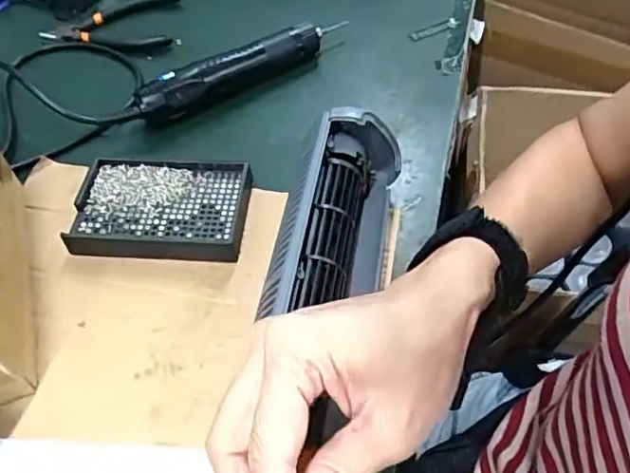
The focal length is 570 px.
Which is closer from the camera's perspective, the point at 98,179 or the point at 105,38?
the point at 98,179

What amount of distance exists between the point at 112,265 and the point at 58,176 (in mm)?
117

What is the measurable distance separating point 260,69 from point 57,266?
26.5 cm

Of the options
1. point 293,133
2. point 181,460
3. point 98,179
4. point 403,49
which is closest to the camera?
point 181,460

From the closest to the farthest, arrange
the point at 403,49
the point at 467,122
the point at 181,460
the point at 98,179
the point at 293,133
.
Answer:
the point at 181,460 → the point at 98,179 → the point at 293,133 → the point at 403,49 → the point at 467,122

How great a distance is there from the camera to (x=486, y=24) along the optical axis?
1004mm

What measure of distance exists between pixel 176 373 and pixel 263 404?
201 mm

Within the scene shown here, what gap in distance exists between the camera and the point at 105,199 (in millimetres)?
466

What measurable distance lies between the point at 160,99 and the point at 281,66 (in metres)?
0.127

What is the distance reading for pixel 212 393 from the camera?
0.382 meters

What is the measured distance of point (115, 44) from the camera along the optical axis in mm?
617

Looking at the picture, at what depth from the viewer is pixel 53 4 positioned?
2.165ft

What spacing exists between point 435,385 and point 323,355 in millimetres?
48

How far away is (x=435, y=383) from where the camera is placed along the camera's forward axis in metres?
0.221

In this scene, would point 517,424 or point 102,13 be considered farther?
point 102,13

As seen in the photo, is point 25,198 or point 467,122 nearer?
point 25,198

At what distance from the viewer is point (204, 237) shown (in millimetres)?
444

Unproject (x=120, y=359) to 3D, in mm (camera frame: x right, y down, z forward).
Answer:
(-136, 86, 399)

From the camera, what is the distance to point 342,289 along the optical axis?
0.380 m

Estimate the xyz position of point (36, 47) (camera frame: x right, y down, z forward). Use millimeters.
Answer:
(-308, -210, 632)

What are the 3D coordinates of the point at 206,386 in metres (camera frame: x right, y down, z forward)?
(-0.073, 0.101, 0.385)

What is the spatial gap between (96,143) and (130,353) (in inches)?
8.75

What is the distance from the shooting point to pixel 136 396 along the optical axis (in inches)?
15.01
